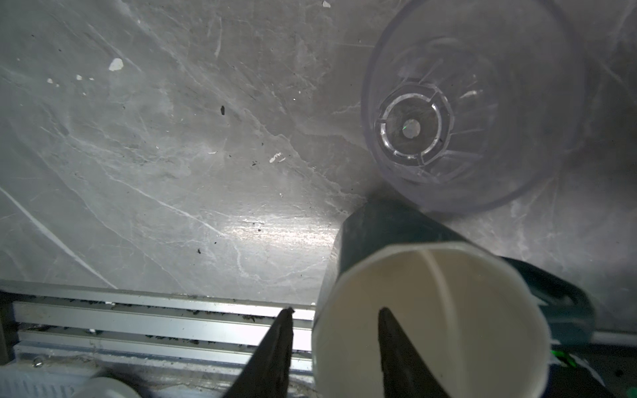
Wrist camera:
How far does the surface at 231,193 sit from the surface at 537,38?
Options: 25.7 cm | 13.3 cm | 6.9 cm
25.7 cm
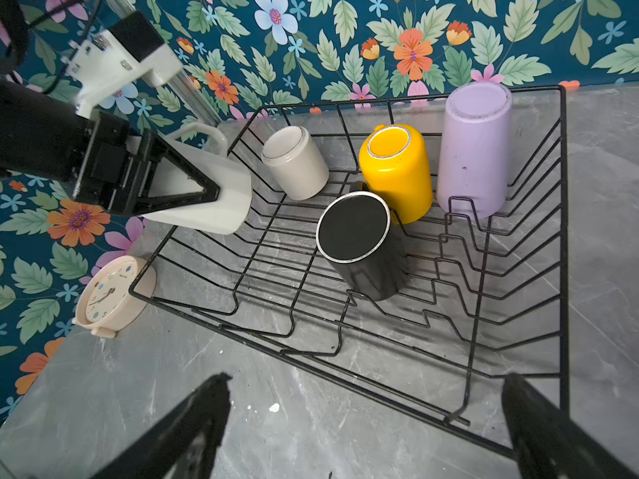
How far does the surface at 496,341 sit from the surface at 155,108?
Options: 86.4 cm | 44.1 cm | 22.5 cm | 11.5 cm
86.4 cm
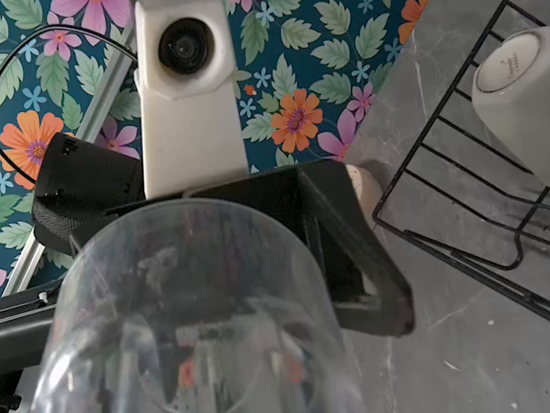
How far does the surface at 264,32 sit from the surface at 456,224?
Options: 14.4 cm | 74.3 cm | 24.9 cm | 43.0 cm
43.0 cm
